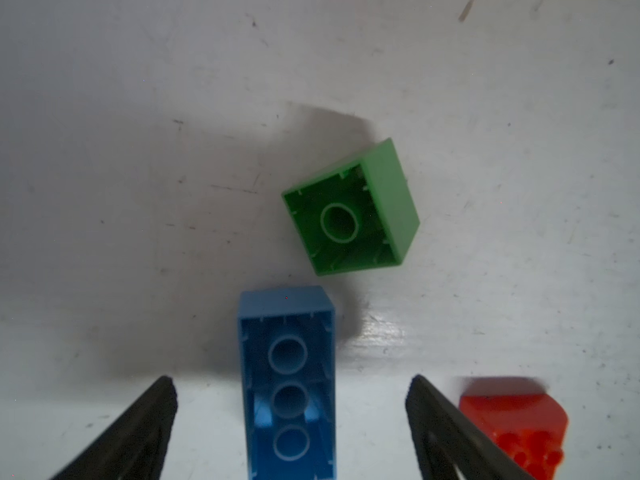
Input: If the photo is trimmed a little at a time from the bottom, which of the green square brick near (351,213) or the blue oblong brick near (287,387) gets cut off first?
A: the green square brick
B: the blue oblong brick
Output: B
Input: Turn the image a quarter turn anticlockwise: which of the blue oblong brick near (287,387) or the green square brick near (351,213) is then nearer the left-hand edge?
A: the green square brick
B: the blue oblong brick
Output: A
